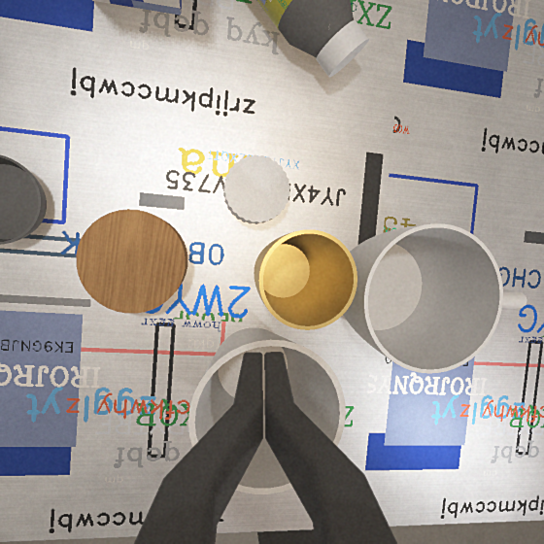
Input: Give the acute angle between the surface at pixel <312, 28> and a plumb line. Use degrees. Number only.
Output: 36
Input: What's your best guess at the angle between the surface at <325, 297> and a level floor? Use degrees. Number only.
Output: 86
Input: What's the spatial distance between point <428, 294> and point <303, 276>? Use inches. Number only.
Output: 3.5
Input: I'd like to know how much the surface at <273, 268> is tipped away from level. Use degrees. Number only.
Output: 0
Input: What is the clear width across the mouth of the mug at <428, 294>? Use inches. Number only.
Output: 3.0
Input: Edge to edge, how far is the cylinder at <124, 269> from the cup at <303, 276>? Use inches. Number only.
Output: 1.6
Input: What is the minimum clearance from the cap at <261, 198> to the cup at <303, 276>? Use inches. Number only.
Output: 0.5
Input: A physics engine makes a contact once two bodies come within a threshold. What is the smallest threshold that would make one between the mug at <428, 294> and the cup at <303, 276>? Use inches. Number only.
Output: 0.2
